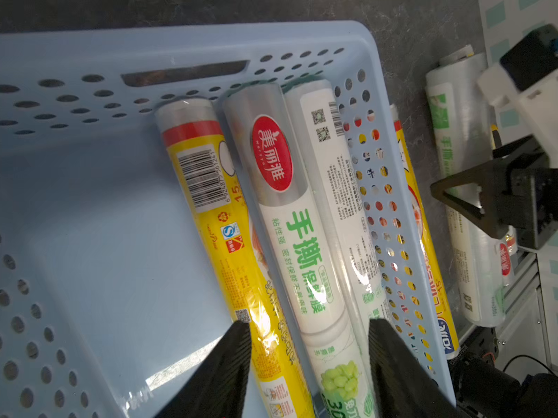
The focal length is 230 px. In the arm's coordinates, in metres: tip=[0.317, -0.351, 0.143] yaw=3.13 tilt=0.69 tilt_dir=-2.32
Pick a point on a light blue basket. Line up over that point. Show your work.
Light blue basket: pixel (83, 238)
Spot straight below the gripper: (247, 280)
Error right in the image ≈ -0.100 m
Error up in the image ≈ 0.031 m
Image right, in the arm's axes = (cos(yaw), sin(yaw)) = (cos(3.13), sin(3.13)) = (-1.000, 0.012)
Image up, in the arm's axes = (-sin(yaw), cos(yaw)) = (-0.012, -1.000)
Move = error right · image right + error up · image up = -0.100 · (-1.000, 0.012) + 0.031 · (-0.012, -1.000) = (0.100, -0.032) m
Goal = tip + move = (0.317, -0.351) + (0.100, -0.032) = (0.417, -0.383) m
Distance to move = √(0.100² + (-0.032)²) = 0.105 m
Lined up already (within 0.02 m)? 0.105 ≥ 0.02, so no
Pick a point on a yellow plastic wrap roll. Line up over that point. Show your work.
Yellow plastic wrap roll: pixel (188, 122)
Spot straight below the gripper: (247, 280)
Error right in the image ≈ -0.039 m
Error up in the image ≈ 0.103 m
Image right, in the arm's axes = (cos(yaw), sin(yaw)) = (cos(3.13), sin(3.13)) = (-1.000, 0.012)
Image up, in the arm's axes = (-sin(yaw), cos(yaw)) = (-0.012, -1.000)
Move = error right · image right + error up · image up = -0.039 · (-1.000, 0.012) + 0.103 · (-0.012, -1.000) = (0.038, -0.103) m
Goal = tip + move = (0.317, -0.351) + (0.038, -0.103) = (0.355, -0.454) m
Distance to move = √(0.038² + (-0.103)²) = 0.110 m
Lined up already (within 0.02 m)? 0.110 ≥ 0.02, so no
